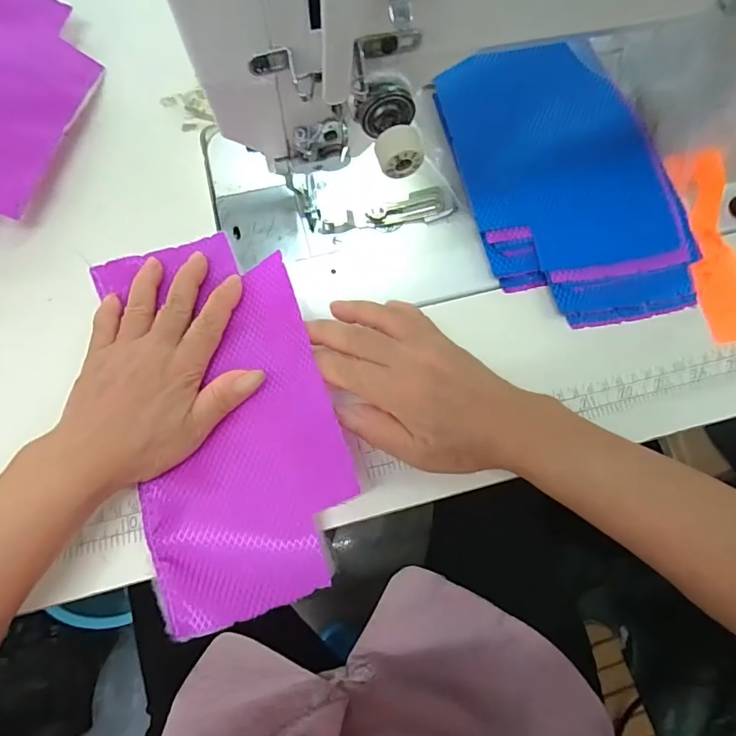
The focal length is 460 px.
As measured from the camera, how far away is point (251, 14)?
0.521 feet

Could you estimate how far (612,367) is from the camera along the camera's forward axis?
0.298m

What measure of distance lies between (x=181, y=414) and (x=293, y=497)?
0.077 meters

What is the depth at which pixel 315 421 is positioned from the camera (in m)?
0.255

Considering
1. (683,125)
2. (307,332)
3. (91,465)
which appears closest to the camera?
(91,465)

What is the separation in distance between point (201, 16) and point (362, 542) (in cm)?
87.6

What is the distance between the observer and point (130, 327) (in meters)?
0.278

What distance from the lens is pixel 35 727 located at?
0.615 m

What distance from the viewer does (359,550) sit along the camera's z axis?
896 millimetres

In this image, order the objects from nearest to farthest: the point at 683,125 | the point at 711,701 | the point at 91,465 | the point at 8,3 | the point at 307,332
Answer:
the point at 91,465
the point at 307,332
the point at 683,125
the point at 8,3
the point at 711,701

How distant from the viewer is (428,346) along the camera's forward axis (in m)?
0.257

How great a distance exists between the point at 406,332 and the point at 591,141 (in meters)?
0.212

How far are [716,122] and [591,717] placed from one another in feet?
1.448

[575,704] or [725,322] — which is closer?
[725,322]

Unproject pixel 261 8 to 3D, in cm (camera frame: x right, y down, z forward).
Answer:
(-3.7, -12.4, 15.8)

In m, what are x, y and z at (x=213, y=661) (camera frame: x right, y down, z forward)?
(-0.135, 0.257, 0.401)

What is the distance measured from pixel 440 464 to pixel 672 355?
0.181 meters

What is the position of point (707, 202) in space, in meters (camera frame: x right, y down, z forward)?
(0.239, -0.117, 0.323)

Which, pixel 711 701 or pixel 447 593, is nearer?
pixel 447 593

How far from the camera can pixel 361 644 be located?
0.419 m

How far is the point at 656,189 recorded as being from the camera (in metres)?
0.309

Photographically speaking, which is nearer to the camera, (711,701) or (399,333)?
(399,333)

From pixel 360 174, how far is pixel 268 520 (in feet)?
0.811
